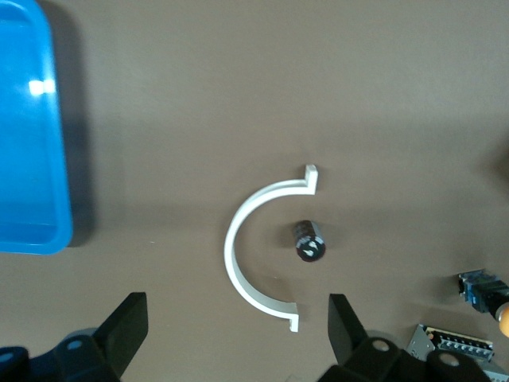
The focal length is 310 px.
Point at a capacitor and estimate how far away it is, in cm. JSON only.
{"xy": [309, 239], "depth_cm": 30.9}
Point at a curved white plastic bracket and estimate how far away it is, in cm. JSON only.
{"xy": [230, 247], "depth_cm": 33.8}
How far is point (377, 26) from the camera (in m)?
0.30
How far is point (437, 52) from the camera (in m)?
0.30
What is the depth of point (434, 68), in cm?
30.4
